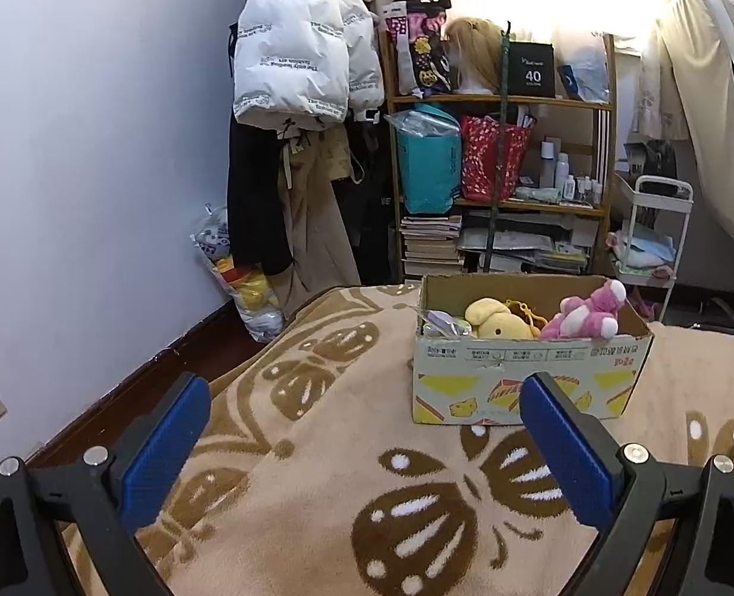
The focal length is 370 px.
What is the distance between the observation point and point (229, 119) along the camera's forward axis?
112.0cm

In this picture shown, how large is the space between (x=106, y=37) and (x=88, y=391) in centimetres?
104.7

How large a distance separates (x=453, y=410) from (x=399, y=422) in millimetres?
61

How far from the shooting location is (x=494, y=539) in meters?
0.250

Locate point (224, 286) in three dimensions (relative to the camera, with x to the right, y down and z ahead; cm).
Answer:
(-47.7, -3.3, 116.5)

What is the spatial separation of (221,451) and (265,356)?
192 millimetres

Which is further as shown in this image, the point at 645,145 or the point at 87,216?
the point at 87,216

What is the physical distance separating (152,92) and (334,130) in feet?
1.969

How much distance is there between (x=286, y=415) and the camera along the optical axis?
0.409 metres

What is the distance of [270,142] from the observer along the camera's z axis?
3.119ft

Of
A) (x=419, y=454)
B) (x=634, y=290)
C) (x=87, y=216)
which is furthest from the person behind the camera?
(x=634, y=290)

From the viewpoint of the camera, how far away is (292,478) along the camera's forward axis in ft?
1.053

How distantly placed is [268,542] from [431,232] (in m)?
1.002

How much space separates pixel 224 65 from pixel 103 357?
1.057 meters

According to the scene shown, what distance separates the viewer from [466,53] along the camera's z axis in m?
0.878

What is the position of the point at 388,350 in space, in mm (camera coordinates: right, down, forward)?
(28, 70, 487)

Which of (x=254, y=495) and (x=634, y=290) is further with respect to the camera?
(x=634, y=290)

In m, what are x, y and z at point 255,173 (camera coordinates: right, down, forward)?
(-0.321, -0.352, 0.975)

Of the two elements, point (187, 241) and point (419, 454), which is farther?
point (187, 241)

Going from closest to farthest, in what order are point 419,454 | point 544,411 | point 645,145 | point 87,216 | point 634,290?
point 544,411 < point 419,454 < point 645,145 < point 87,216 < point 634,290

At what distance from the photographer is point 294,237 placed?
3.736 feet

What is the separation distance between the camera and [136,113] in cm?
82.1

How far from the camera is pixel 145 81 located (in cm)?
80.9
